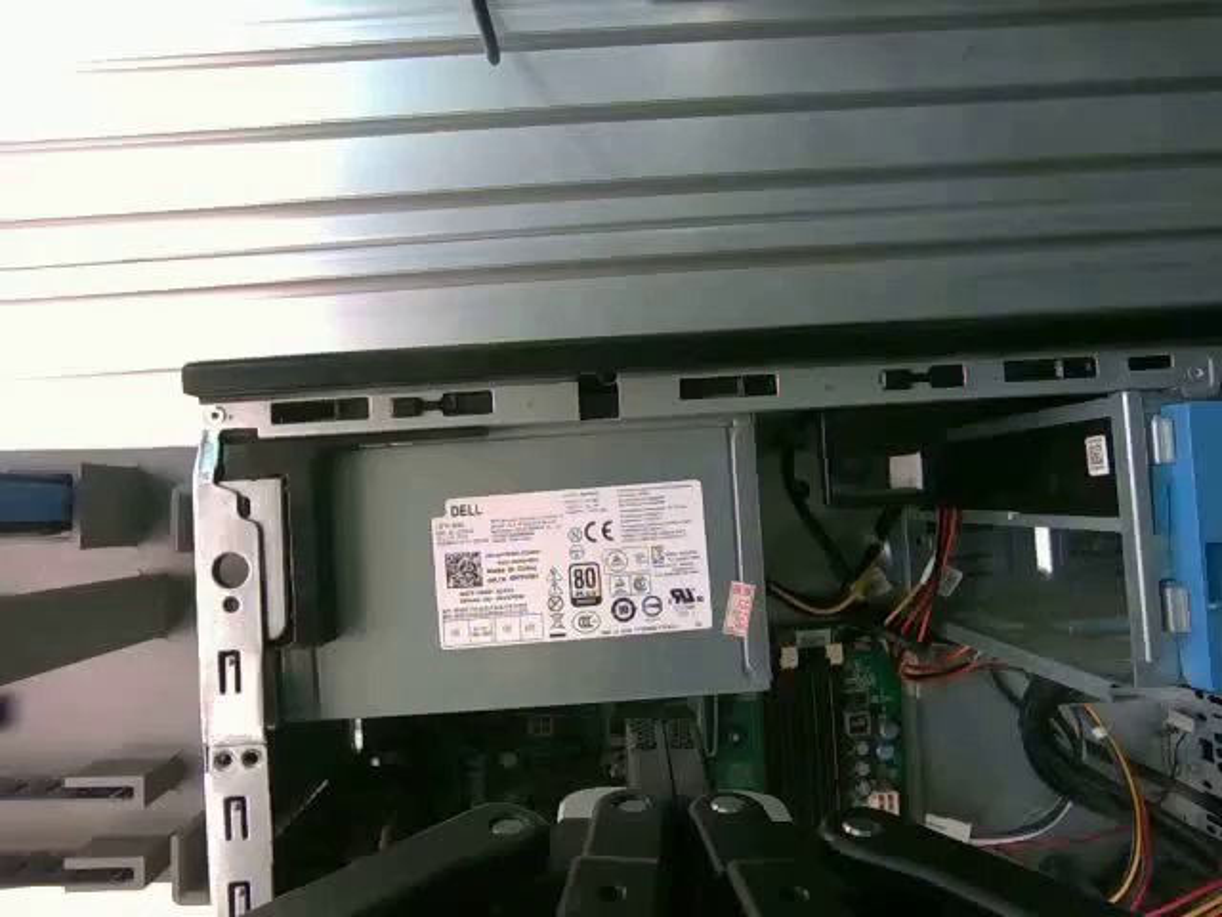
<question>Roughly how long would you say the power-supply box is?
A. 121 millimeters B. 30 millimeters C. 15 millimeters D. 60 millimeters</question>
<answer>A. 121 millimeters</answer>
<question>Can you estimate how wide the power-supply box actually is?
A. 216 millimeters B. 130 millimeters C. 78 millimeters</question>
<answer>C. 78 millimeters</answer>
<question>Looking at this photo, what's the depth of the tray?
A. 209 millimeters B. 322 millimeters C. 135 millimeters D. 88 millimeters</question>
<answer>A. 209 millimeters</answer>
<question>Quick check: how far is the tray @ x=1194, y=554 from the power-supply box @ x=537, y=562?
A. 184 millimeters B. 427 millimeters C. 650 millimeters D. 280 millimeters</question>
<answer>A. 184 millimeters</answer>
